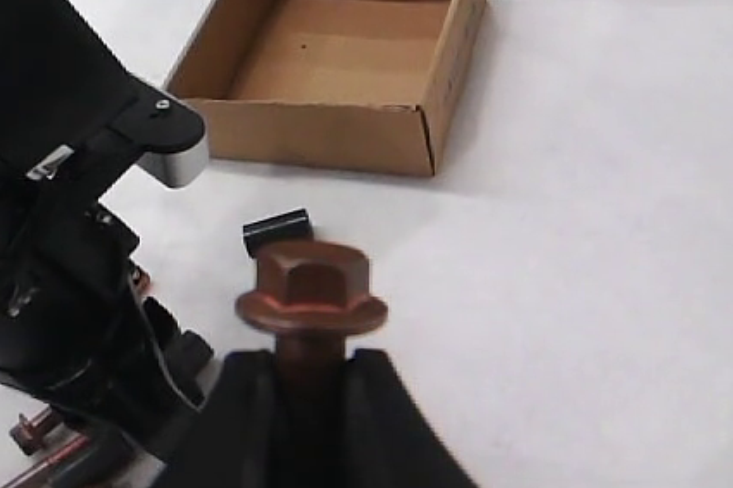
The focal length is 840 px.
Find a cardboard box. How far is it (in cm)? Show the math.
Location: (338, 49)
Opposite edges: (195, 29), (474, 55)
Apparent size = √((474 - 195)² + (55 - 29)²) = 280 px
Physical size ≈ 15.6 cm
Distance from the camera = focal length × physical size / apparent size = 840 × 15.6 / 280 = 46.8 cm
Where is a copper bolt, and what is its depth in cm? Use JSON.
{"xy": [311, 302], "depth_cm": 10.6}
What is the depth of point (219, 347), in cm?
39.1
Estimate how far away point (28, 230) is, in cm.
26.5
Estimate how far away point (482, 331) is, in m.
0.37
